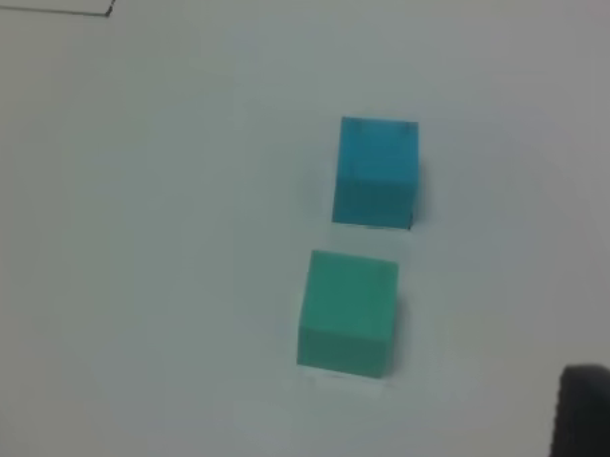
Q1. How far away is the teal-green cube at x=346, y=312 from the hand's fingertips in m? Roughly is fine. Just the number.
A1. 0.24

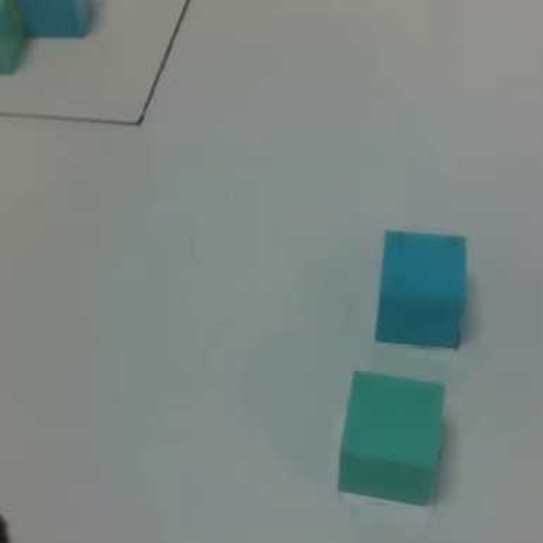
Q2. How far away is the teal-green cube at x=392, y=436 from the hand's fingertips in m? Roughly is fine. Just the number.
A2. 0.24

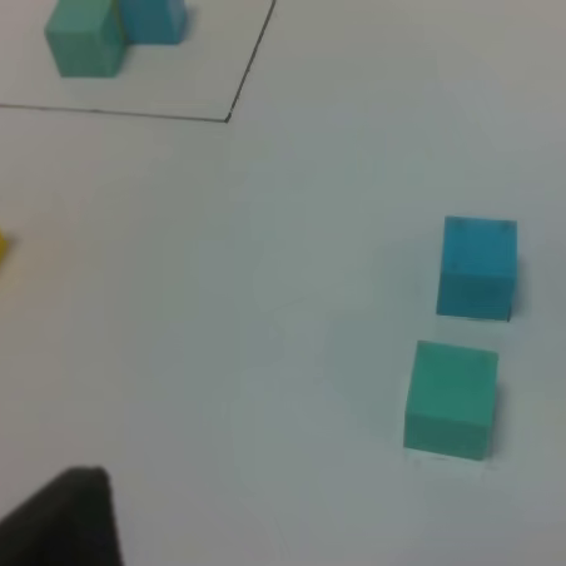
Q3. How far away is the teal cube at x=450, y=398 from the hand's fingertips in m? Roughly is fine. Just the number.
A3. 0.24

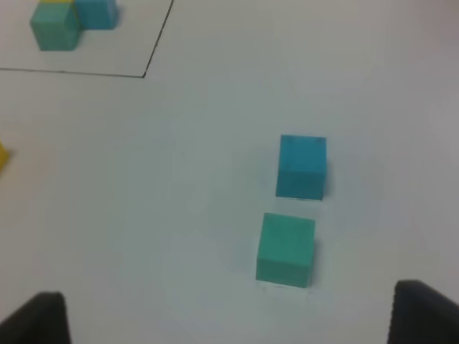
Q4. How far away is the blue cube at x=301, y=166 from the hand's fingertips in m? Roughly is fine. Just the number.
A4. 0.30

